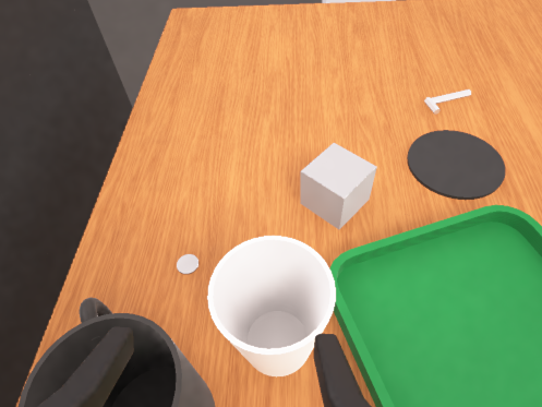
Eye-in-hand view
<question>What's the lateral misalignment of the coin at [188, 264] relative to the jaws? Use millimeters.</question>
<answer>left 57mm</answer>
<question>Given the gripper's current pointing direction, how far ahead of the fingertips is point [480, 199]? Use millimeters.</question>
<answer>264mm</answer>
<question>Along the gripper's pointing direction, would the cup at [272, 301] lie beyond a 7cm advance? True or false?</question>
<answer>true</answer>
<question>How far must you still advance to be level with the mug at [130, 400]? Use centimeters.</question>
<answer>13.8cm</answer>
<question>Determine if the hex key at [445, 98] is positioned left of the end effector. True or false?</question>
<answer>false</answer>
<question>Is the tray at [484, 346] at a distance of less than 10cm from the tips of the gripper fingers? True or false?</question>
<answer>false</answer>
